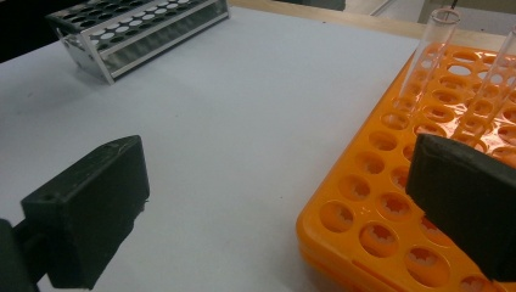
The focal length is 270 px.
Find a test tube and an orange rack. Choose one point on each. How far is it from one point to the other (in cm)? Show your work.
Test tube: pixel (444, 17), depth ≈ 14.5 cm
Orange rack: pixel (371, 241), depth ≈ 13.6 cm
Difference in the image plane ≈ 12.9 cm
Depth difference = 14.5 - 13.6 = 0.9 cm
Straight-line distance = √(difference in the image plane² + depth difference²) = √(12.9² + 0.9²) = 12.9 cm
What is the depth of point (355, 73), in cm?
32.0
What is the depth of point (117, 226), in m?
0.07
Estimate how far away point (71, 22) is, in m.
0.33
